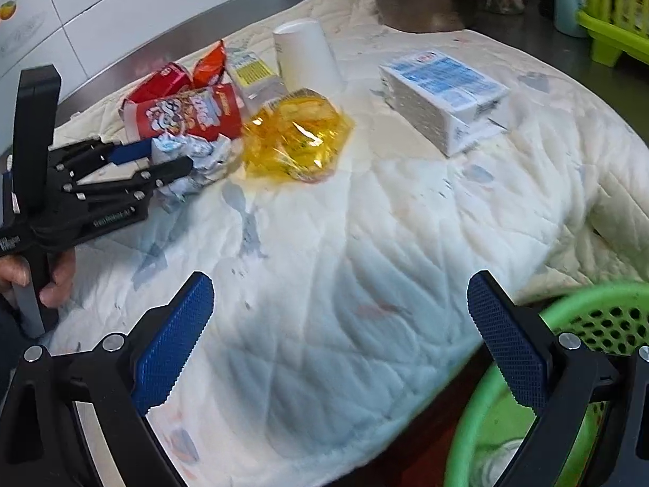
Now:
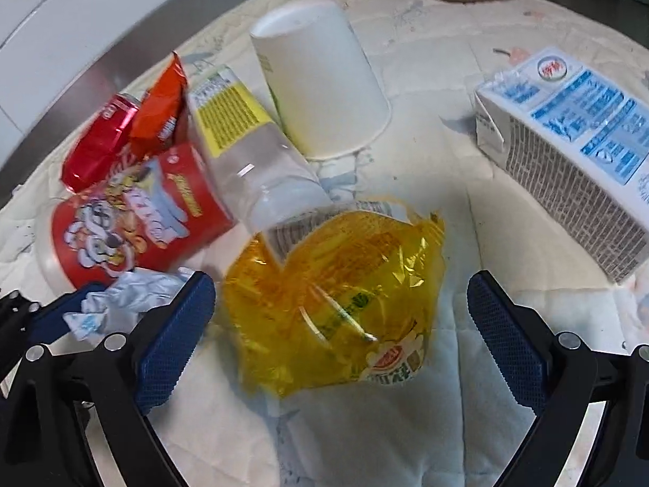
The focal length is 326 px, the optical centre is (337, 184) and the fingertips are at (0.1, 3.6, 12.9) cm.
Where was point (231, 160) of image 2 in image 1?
[252, 89]
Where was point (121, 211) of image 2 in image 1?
[185, 104]
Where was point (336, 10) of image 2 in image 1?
[319, 26]
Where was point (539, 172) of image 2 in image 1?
[406, 104]
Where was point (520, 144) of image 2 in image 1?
[398, 91]
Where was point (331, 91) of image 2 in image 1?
[309, 66]
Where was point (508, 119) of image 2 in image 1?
[392, 78]
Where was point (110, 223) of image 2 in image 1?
[177, 109]
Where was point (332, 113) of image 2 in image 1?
[309, 78]
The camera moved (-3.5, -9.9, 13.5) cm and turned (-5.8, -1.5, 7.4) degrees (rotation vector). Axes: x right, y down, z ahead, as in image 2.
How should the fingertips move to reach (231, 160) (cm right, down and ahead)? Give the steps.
Same point in image 1: (252, 89)
Lens distortion: too large to triangulate
Depth by eye ≈ 15.3 cm
Right of the camera ≈ -5.2 cm
Down from the camera ≈ -1.2 cm
From the fingertips = (right, down, depth) - fingertips = (-5.2, -1.2, 15.3) - (0.1, 3.6, 12.9) = (-5.3, -4.8, 2.4) cm
If I closed now, would that point be between the fingertips? no
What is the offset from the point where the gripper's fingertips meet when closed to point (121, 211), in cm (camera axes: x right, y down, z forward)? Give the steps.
Same point in image 1: (185, 104)
Lens distortion: too large to triangulate
Depth by eye ≈ 14.1 cm
Right of the camera ≈ -11.2 cm
Down from the camera ≈ 1.4 cm
From the fingertips = (right, down, depth) - fingertips = (-11.2, 1.4, 14.1) - (0.1, 3.6, 12.9) = (-11.3, -2.2, 1.2) cm
If I closed now, would that point be between the fingertips? no
